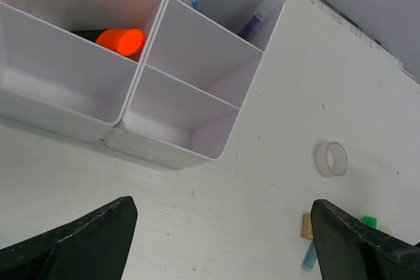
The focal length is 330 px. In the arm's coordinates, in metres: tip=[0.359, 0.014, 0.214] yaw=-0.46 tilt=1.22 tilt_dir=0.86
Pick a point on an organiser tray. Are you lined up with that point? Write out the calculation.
Organiser tray: pixel (110, 123)
Spot straight below the gripper: (112, 229)
Gap right in the picture: about -0.027 m
Gap up in the picture: about 0.076 m
Picture right, in the arm's axes = (cos(yaw), sin(yaw)) = (cos(-0.46), sin(-0.46)) = (0.896, -0.444)
Picture up, in the arm's axes = (-sin(yaw), cos(yaw)) = (0.444, 0.896)
Move = gap right * picture right + gap up * picture up = -0.027 * (0.896, -0.444) + 0.076 * (0.444, 0.896) = (0.010, 0.080) m
New position = tip + move = (0.359, 0.014) + (0.010, 0.080) = (0.369, 0.094) m
Length of the move = sqrt(0.010^2 + 0.080^2) = 0.081 m
Lined up (within 0.02 m)? 0.081 >= 0.02, so no
